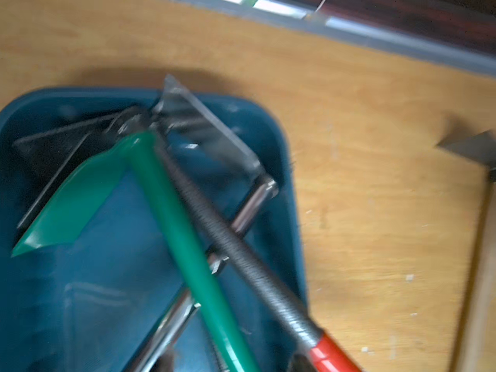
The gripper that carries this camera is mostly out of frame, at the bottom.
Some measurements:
The green shaft at <167, 208> — left of the gripper or not? Yes.
The gripper should point straight at the green plastic hoe at <84, 190>. How far must it move in each in-plane direction? I need it in millimetres. 115 millimetres left, then 11 millimetres up.
Does the TCP fall short of the green shaft at <167, 208> after 60 millimetres along its heading? Yes.
